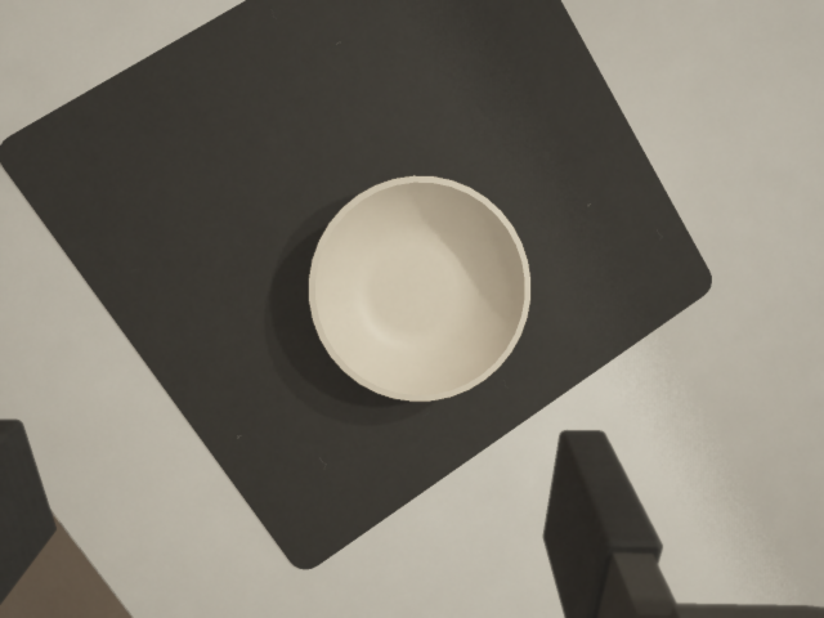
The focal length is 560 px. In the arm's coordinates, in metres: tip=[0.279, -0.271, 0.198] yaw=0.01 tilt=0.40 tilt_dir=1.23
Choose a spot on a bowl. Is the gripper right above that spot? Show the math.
Bowl: pixel (420, 289)
Where the gripper would land: (316, 339)
Gap right in the image ≈ 0.053 m
Gap up in the image ≈ 0.027 m
Image right, in the arm's axes = (cos(yaw), sin(yaw)) = (cos(0.01), sin(0.01)) = (1.000, 0.010)
Image up, in the arm's axes = (-sin(yaw), cos(yaw)) = (-0.010, 1.000)
Move = gap right · image right + gap up · image up = 0.053 · (1.000, 0.010) + 0.027 · (-0.010, 1.000) = (0.053, 0.028) m
New position = tip + move = (0.279, -0.271) + (0.053, 0.028) = (0.332, -0.243) m
Distance to move = √(0.053² + 0.028²) = 0.060 m
Lined up (within 0.02 m)? 0.060 ≥ 0.02, so no
